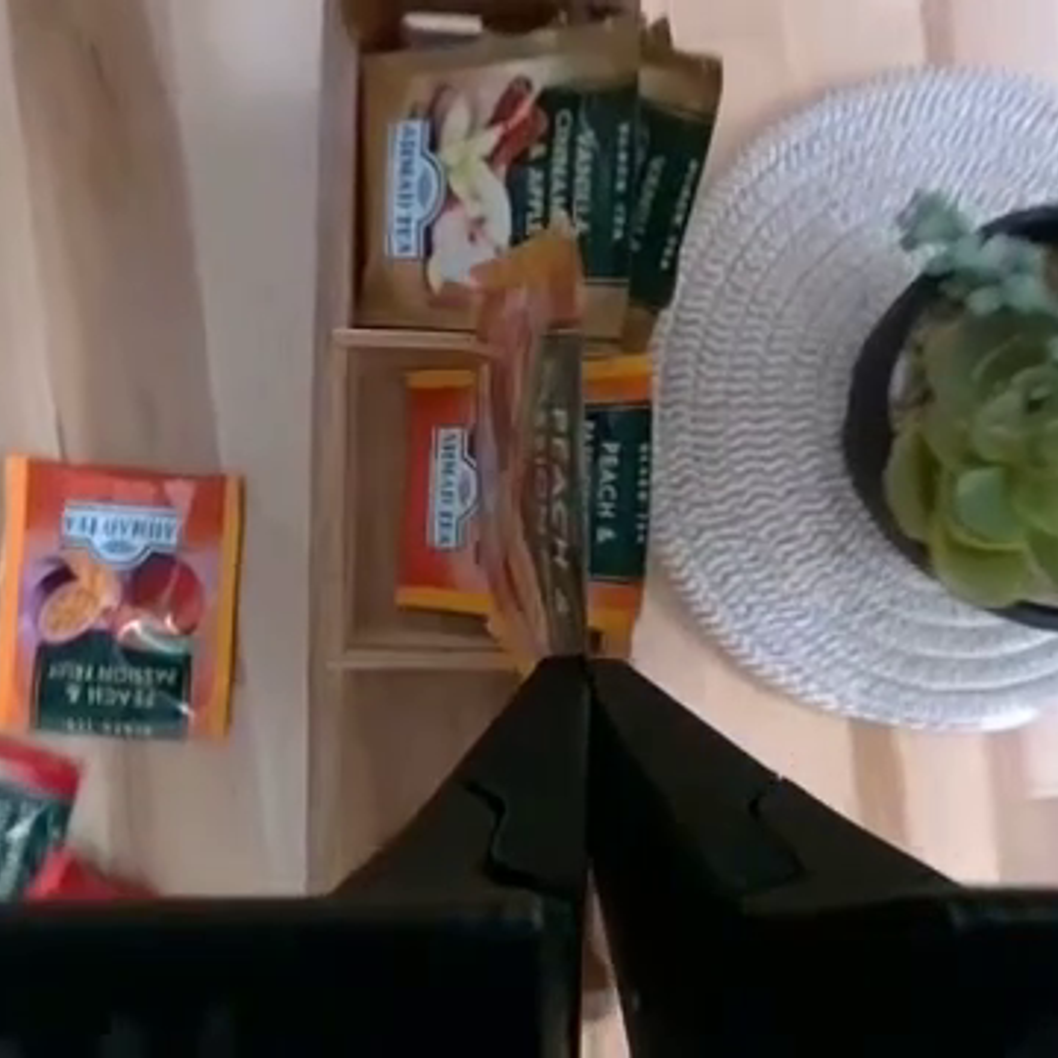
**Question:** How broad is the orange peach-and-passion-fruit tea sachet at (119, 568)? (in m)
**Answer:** 0.064

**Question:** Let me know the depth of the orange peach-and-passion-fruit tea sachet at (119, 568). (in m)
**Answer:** 0.265

